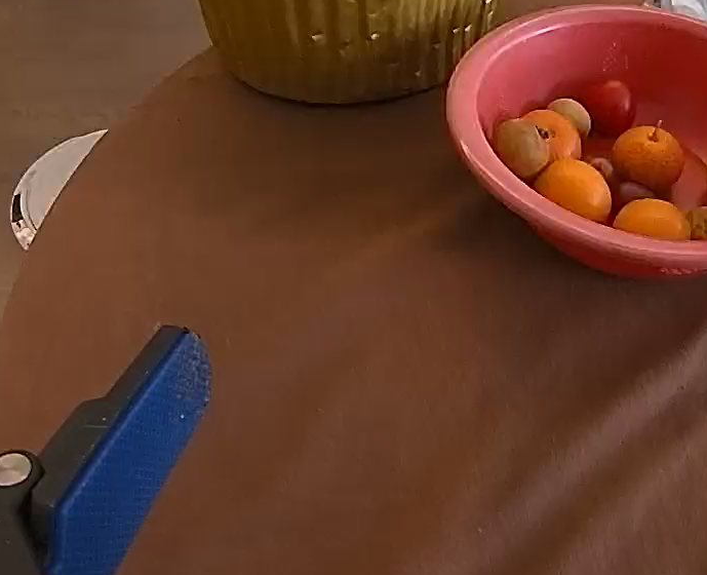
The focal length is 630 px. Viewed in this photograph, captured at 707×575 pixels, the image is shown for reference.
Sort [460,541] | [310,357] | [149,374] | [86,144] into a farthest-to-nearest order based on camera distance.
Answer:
[86,144] → [310,357] → [460,541] → [149,374]

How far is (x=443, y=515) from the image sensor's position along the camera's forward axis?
0.718ft

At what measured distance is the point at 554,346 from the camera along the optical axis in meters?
0.255

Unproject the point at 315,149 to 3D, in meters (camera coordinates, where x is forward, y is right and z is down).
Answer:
(0.351, -0.022, -0.077)

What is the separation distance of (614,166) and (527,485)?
0.551 ft

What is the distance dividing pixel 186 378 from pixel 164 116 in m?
0.315

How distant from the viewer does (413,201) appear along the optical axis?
317 millimetres

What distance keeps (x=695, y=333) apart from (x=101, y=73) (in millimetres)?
1444

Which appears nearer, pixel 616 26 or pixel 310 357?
pixel 310 357

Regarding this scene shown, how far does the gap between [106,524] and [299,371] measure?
182 mm

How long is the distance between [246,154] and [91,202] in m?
0.097

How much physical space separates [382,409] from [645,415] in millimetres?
104

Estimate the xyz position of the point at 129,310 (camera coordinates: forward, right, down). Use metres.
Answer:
(0.295, -0.108, 0.015)

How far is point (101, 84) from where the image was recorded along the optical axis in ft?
4.381

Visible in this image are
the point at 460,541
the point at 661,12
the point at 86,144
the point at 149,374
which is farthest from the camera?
the point at 86,144

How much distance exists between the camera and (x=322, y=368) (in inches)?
10.41

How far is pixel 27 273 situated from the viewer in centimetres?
31.9

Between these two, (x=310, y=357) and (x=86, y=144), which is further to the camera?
(x=86, y=144)

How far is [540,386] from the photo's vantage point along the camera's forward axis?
246mm

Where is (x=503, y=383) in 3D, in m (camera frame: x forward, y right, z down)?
(0.249, 0.059, 0.040)

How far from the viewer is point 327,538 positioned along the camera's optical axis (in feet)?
0.722

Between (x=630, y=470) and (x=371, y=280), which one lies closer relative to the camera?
(x=630, y=470)

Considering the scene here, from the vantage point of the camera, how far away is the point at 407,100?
1.210ft
